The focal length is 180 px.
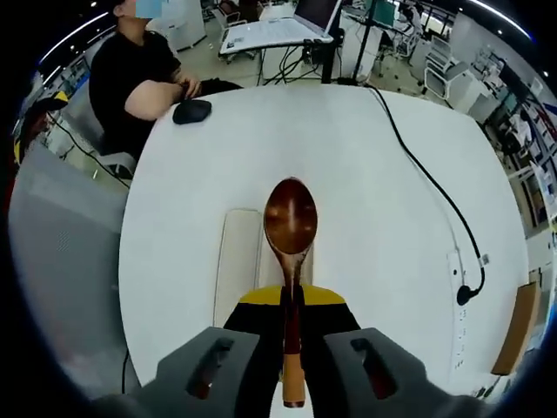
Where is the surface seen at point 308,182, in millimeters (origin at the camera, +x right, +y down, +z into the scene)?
(31, -31, 267)

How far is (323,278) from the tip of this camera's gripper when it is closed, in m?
0.098

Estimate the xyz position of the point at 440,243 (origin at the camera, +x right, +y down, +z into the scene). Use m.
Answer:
(0.258, 0.067, 0.225)

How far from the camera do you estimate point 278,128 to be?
314 millimetres

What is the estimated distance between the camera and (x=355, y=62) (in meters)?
1.328

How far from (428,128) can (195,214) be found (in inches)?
21.63

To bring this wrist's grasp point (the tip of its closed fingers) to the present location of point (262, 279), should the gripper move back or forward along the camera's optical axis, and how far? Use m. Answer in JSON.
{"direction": "forward", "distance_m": 0.083}

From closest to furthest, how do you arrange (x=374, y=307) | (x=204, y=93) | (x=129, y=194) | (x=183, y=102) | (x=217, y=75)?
1. (x=374, y=307)
2. (x=129, y=194)
3. (x=183, y=102)
4. (x=204, y=93)
5. (x=217, y=75)

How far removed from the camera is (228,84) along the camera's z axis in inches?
22.67

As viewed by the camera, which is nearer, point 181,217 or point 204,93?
point 181,217

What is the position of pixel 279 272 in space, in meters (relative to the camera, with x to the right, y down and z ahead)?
(-0.009, 0.084, 0.215)

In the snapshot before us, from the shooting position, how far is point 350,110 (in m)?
0.344

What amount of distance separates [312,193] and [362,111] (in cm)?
24.2

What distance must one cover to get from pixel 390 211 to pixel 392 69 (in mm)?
3242

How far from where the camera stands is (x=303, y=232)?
0.427 ft

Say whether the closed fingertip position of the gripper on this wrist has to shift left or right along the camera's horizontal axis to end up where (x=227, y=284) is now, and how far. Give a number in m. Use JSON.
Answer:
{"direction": "left", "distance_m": 0.087}

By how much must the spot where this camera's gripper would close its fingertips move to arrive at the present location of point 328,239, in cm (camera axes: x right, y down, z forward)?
(4.2, -0.9, 10.5)

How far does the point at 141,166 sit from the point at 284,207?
0.343 metres

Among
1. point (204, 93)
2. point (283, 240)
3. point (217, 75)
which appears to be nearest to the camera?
point (283, 240)

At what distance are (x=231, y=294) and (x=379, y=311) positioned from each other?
19.2cm

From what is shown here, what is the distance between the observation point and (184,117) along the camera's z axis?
316 mm

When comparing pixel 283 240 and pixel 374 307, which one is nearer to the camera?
pixel 283 240

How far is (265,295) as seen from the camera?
3.67 inches

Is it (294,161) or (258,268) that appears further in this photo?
(294,161)

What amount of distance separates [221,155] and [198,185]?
0.209 ft

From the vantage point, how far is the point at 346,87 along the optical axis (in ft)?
1.267

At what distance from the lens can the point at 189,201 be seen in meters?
0.254
